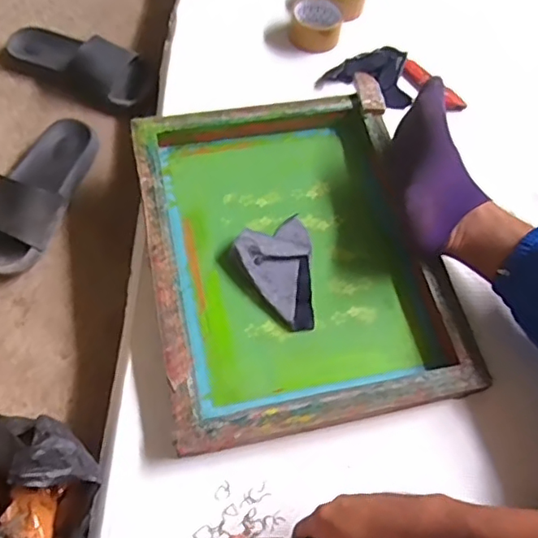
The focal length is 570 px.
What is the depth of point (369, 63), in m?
0.902
